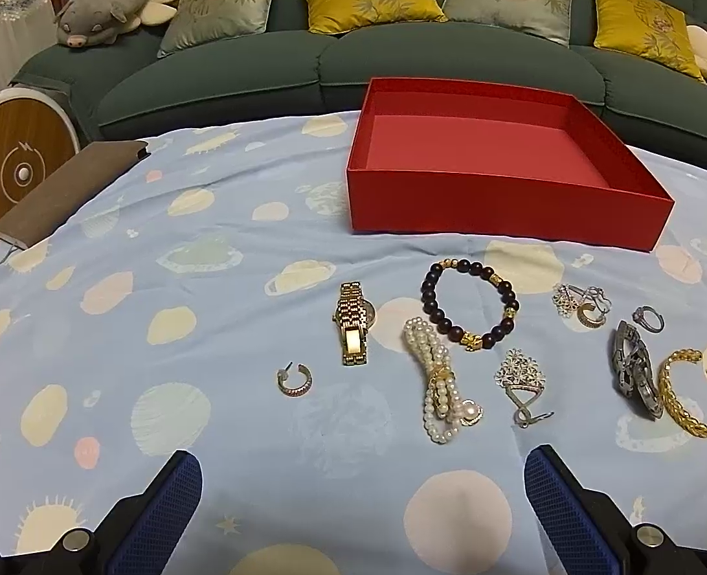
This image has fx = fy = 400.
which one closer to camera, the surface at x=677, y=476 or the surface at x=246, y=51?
the surface at x=677, y=476
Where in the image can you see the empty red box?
x=500, y=212
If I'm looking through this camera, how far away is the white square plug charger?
not in view
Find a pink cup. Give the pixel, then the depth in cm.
pink cup not visible
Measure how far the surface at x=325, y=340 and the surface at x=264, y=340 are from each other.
3.4 cm
